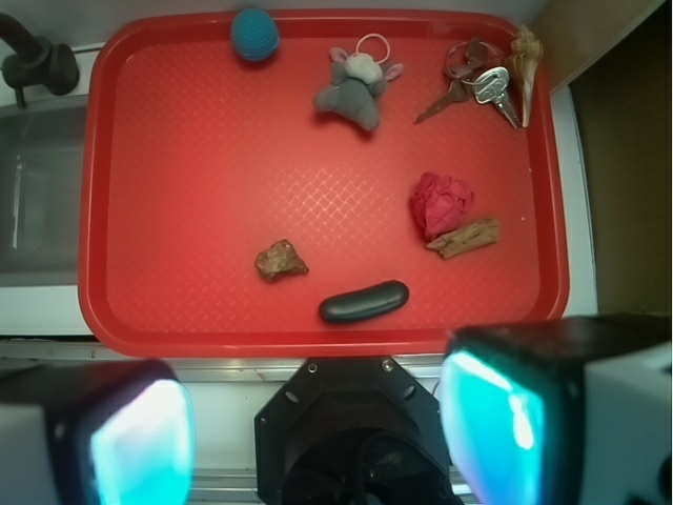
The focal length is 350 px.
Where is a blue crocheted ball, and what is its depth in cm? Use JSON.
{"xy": [256, 34], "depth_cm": 28.1}
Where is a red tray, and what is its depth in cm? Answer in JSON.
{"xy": [189, 210], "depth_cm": 29.5}
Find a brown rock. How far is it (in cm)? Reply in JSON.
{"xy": [282, 261], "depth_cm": 28.0}
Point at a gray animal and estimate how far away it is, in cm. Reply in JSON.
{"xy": [355, 91], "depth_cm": 27.8}
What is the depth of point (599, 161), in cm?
29.5
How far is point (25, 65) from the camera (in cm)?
27.1
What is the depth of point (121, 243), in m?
0.29
